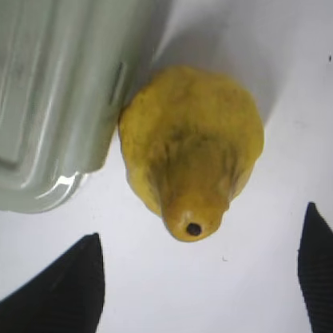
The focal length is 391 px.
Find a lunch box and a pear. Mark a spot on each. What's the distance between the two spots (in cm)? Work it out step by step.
Lunch box: at (30, 96), depth ≈ 15.8 cm
Pear: at (190, 153), depth ≈ 15.5 cm
Difference across the image ≈ 6.8 cm
Depth difference = 15.8 - 15.5 = 0.3 cm
Total distance = √(difference across the image² + depth difference²) = √(6.8² + 0.3²) = 6.8 cm
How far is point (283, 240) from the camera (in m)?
0.24
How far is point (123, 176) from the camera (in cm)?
23.2
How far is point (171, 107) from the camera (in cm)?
16.4
